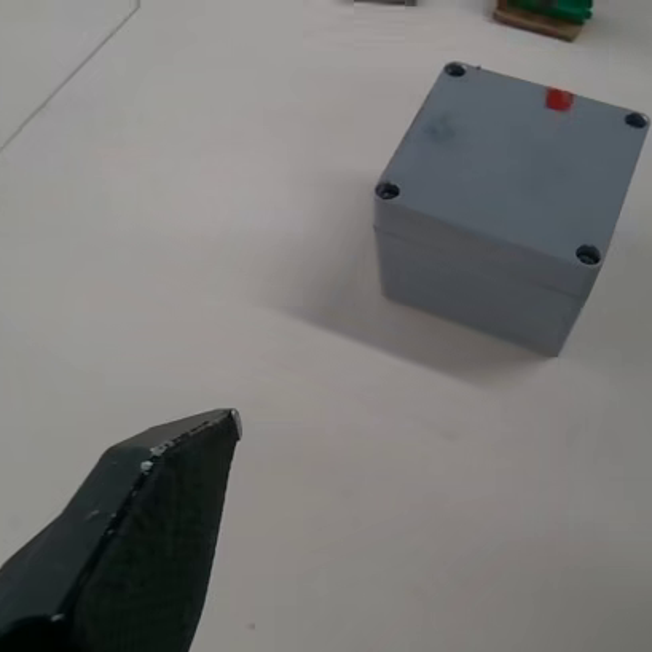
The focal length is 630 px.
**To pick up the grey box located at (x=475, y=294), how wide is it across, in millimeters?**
75

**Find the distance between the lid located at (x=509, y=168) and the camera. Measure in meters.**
0.204

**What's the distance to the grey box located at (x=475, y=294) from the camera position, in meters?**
0.223

